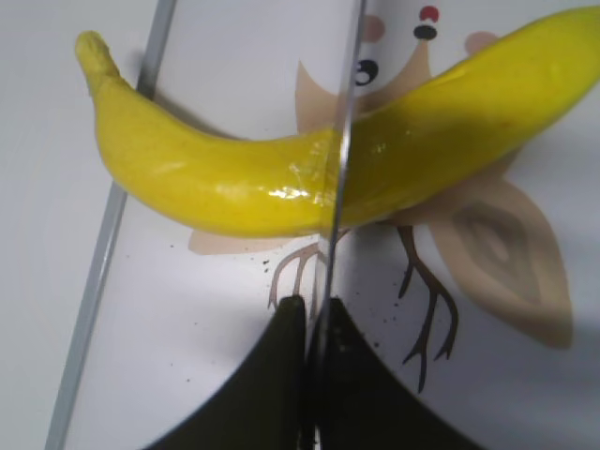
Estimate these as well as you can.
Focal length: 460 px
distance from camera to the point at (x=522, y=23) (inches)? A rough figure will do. I'd say 6 inches.
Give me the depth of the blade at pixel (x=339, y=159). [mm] Roughly 124 millimetres from the viewpoint.
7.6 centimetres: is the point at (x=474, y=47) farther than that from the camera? yes
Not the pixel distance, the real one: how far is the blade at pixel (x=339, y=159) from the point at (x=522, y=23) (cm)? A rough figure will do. approx 9 centimetres
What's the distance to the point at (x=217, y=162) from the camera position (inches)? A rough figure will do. 5 inches from the camera.
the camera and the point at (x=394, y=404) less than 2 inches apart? no
